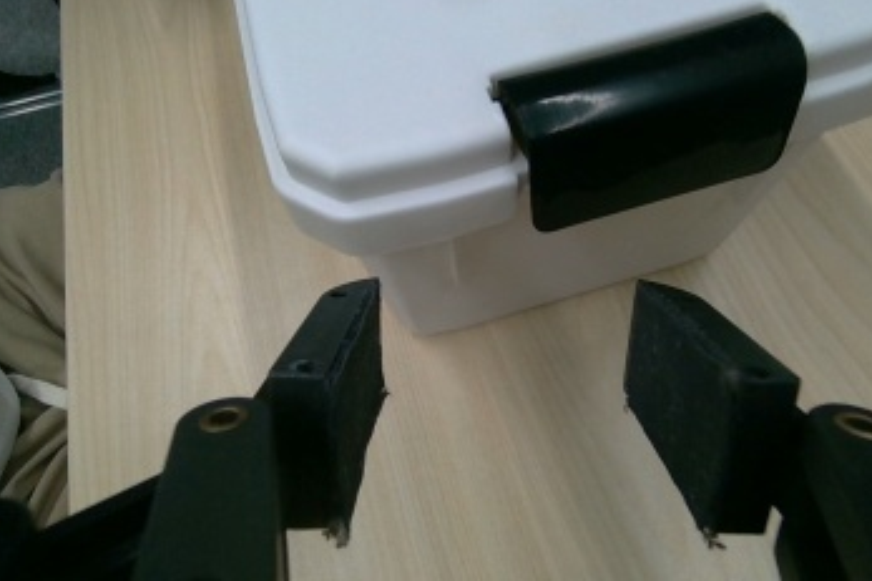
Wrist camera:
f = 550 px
The distance from the white lid at (380, 54) to the black latch at (649, 121) is 64 mm.
To fit around the black latch at (649, 121), the fingers should spread 35 mm.
By my estimate, the white lid is 131 mm from the camera.
Lengthwise, the black latch at (649, 121) comes in at around 64 mm.
The picture puts the black latch at (649, 121) at a depth of 120 mm.
